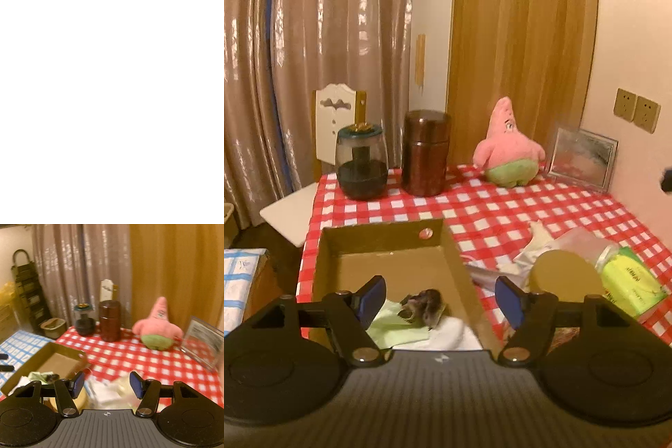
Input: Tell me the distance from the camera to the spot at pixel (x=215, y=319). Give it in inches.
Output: I'd estimate 20.3 in.
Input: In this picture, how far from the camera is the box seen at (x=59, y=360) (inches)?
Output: 21.5 in or so.
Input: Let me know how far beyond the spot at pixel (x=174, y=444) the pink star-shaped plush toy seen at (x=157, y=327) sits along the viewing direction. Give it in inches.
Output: Estimated 19.6 in.
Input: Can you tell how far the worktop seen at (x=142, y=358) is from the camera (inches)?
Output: Its depth is about 21.4 in.
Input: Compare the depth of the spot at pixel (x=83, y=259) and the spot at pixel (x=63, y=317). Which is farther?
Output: The spot at pixel (x=63, y=317) lies farther out.
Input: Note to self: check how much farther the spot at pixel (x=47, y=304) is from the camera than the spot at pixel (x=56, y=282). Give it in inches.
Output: The spot at pixel (x=47, y=304) is 14.5 in farther back.
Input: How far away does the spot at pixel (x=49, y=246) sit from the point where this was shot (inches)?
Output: That's 56.2 in.
